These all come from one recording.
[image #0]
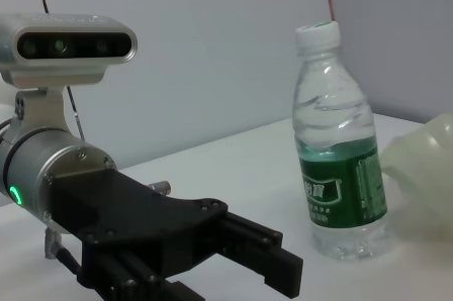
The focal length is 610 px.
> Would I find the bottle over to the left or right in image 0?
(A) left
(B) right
B
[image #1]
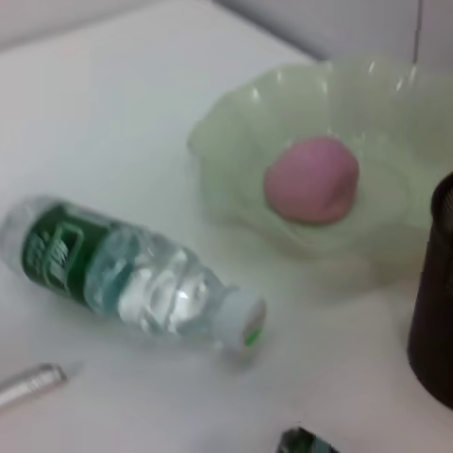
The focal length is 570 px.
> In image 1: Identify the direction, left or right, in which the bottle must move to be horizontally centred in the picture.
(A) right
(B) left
A
